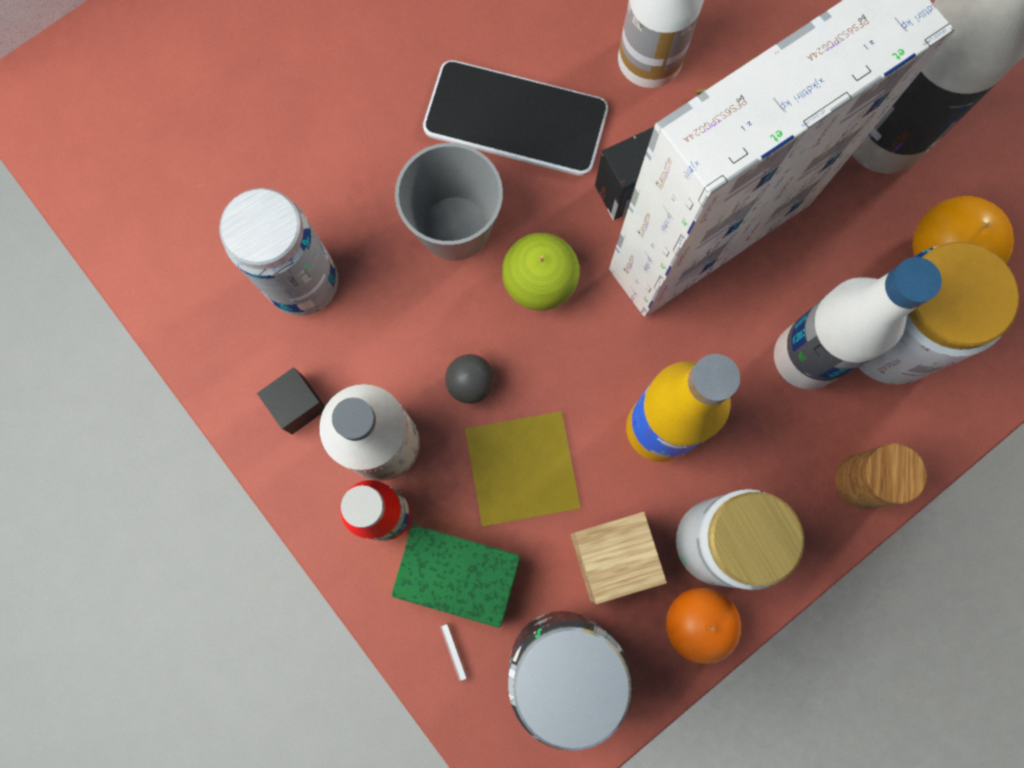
i need the depth for the jar at (741, 540)
(A) 36 centimetres (B) 66 centimetres (C) 19 centimetres (D) 10 centimetres
B

Does the ball at (469, 378) fall at a range of less than 60 centimetres from the camera?
(A) No (B) Yes
A

Depth estimate for the bottle at (683, 407), please.
(A) 132 centimetres (B) 64 centimetres (C) 274 centimetres
B

How far from the camera would you say pixel (667, 89) is?
(A) 13 centimetres (B) 47 centimetres (C) 87 centimetres (D) 25 centimetres
C

Give the depth of the phone at (516, 117) relative to the camera.
(A) 86 centimetres (B) 46 centimetres
A

Range to pixel (652, 298)?
(A) 41 centimetres (B) 148 centimetres (C) 78 centimetres (D) 281 centimetres
C

In this picture, how far from the camera is pixel (789, 663)?
(A) 49 centimetres (B) 85 centimetres (C) 148 centimetres (D) 256 centimetres
C

